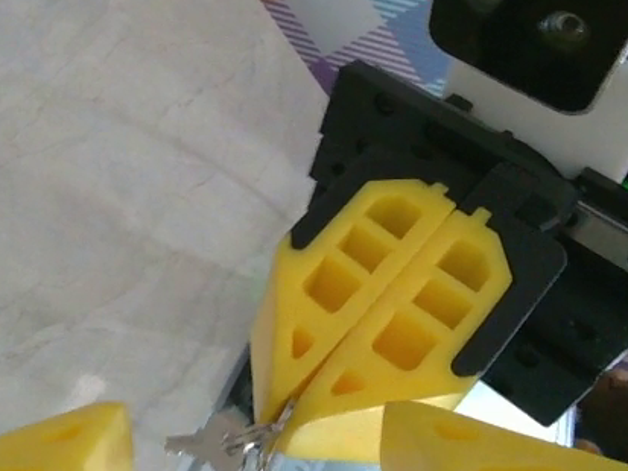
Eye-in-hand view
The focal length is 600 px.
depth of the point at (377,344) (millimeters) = 128
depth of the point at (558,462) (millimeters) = 74
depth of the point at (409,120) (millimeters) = 160
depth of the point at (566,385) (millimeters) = 171
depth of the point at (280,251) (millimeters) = 134
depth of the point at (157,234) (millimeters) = 456
